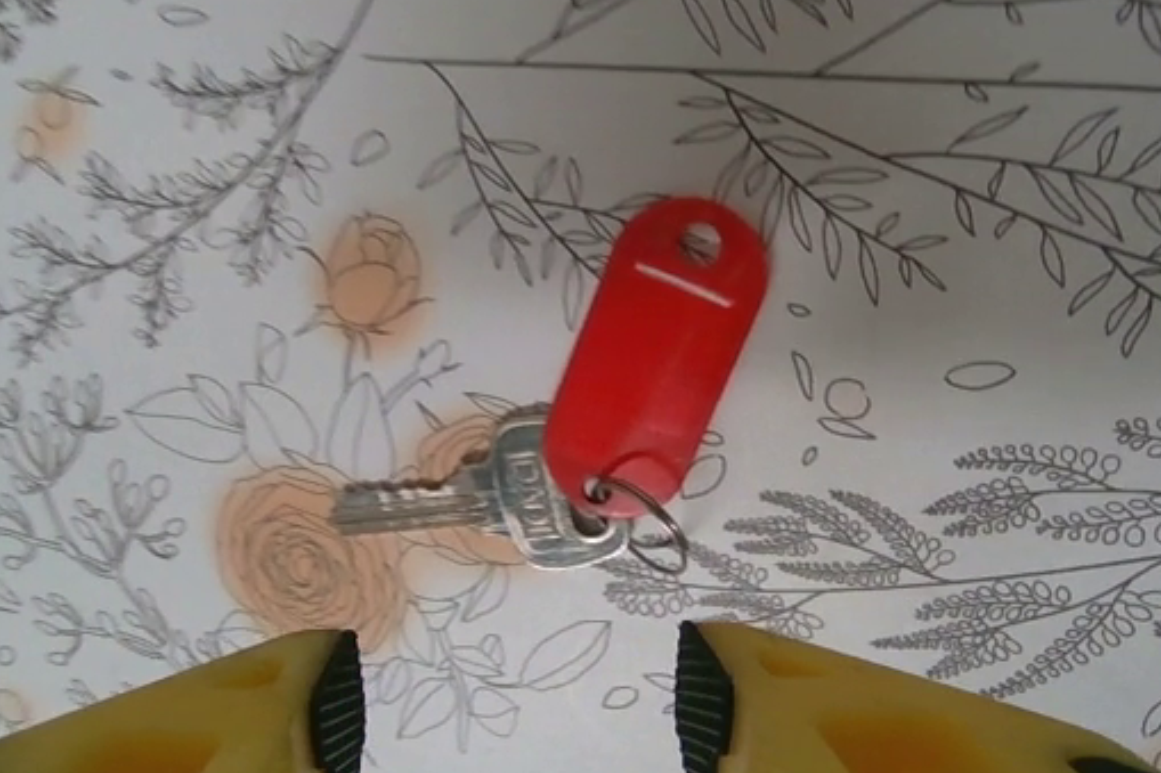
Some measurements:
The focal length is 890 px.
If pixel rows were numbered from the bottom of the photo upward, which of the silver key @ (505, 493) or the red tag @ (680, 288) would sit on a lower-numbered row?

The silver key

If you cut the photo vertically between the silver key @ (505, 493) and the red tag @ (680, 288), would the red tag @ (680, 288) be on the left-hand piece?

No

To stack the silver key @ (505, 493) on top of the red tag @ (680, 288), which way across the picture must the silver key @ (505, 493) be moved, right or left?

Right

